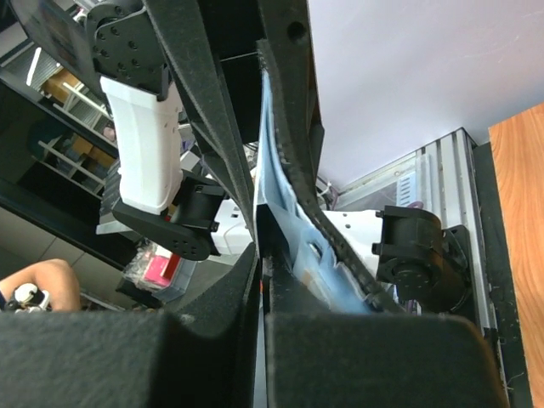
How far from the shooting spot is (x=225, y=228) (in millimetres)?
429

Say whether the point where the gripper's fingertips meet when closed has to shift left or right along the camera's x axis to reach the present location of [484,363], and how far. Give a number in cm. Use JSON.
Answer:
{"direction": "right", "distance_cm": 2.1}

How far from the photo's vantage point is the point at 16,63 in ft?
13.308

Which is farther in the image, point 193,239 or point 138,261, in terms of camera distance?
point 138,261

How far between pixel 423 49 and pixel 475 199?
0.238 metres

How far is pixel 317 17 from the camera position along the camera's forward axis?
549 mm

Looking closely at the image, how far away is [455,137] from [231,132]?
0.592 meters

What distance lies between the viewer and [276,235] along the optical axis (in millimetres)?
129

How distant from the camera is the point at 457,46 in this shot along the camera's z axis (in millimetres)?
526

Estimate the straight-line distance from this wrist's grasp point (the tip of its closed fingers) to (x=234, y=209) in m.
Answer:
0.298

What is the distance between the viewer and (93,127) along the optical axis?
4.172 m

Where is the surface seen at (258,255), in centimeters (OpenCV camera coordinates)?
(-0.4, 1.7, 12.5)

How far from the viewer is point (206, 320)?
0.240ft

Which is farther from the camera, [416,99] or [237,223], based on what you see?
[416,99]

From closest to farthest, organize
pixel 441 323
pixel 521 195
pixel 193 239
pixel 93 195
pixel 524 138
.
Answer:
1. pixel 441 323
2. pixel 193 239
3. pixel 521 195
4. pixel 524 138
5. pixel 93 195

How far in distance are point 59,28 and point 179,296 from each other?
334.4cm

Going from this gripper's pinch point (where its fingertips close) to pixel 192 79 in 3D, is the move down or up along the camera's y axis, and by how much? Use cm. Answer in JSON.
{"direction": "up", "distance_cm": 6.8}

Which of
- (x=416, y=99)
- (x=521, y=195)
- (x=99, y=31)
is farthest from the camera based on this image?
(x=416, y=99)

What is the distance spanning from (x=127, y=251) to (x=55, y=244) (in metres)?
0.715

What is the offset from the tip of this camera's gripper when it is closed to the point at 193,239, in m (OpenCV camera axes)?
(-0.089, 0.023, 0.282)

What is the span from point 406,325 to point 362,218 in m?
0.392

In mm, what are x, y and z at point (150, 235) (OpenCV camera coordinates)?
(-148, 38, 448)

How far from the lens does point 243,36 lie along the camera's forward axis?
0.525ft

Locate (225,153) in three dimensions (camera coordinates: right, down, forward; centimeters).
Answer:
(-1.8, -2.0, 14.7)

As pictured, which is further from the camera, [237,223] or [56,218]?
[56,218]

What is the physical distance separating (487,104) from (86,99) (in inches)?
167.67

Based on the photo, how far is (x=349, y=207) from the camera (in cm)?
74.6
